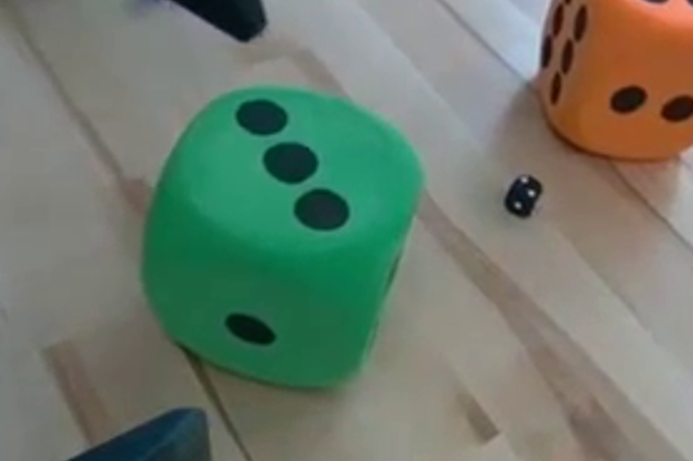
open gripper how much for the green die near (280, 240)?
The estimated width of the green die near (280, 240) is 78 millimeters.

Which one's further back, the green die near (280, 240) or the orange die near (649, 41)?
Comparing the orange die near (649, 41) and the green die near (280, 240), the more distant object is the orange die.

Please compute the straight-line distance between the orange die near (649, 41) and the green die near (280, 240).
The green die near (280, 240) lies at a distance from the orange die near (649, 41) of about 202 millimeters.

